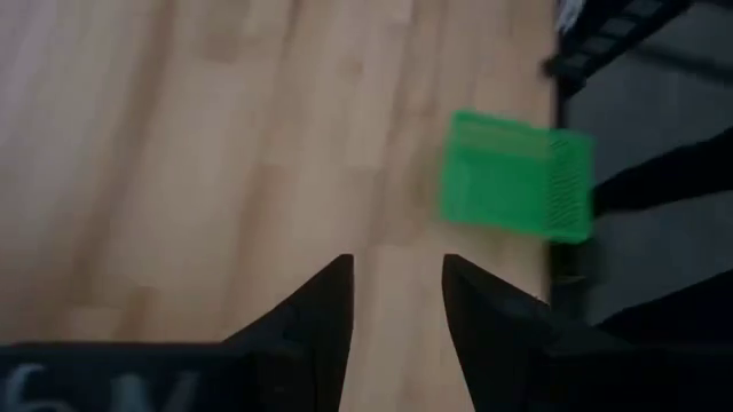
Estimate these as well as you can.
Operator: how far away is point (159, 296) from the camera in this shot
In mm, please. Return JSON.
Robot: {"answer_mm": 342}
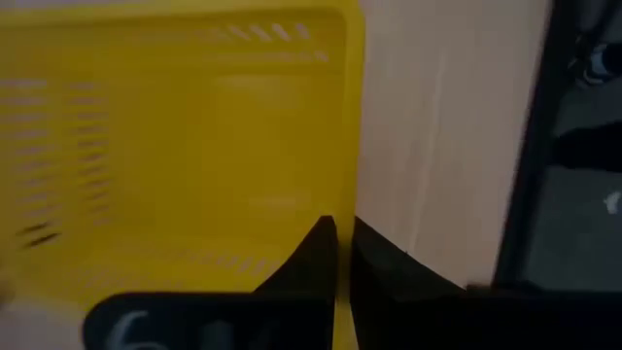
Operator: how far away is point (141, 152) from the camera in this shot
In mm, please. Return JSON.
Robot: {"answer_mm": 188}
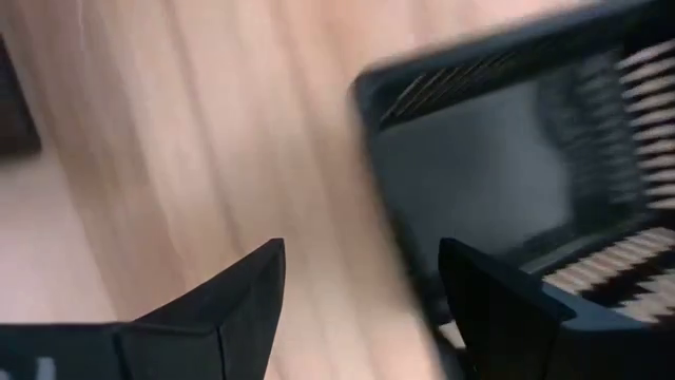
Operator: how far away is point (46, 216) from the camera in this shot
In mm, please. Return JSON.
Robot: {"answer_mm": 119}
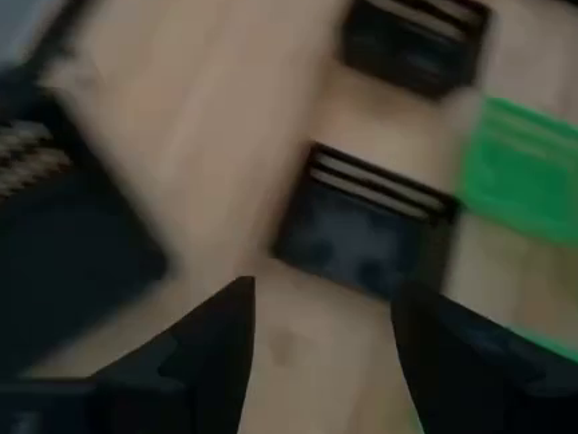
Operator: how far away is point (47, 264) from the camera in this shot
In mm, please. Return JSON.
Robot: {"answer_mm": 242}
